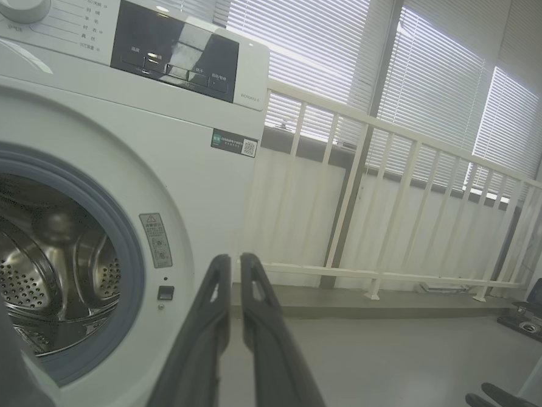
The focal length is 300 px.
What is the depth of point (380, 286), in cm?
195.4
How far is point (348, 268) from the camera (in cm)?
182.8
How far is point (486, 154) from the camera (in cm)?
209.4
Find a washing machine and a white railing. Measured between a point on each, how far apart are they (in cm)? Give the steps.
Washing machine: at (86, 96), depth ≈ 33.7 cm
White railing: at (385, 247), depth ≈ 184.4 cm
Difference in the image plane ≈ 108.8 cm
Depth difference = 184.4 - 33.7 = 150.7 cm
Distance = sqrt(difference in the image plane^2 + depth difference^2) = sqrt(108.8^2 + 150.7^2) = 185.9 cm
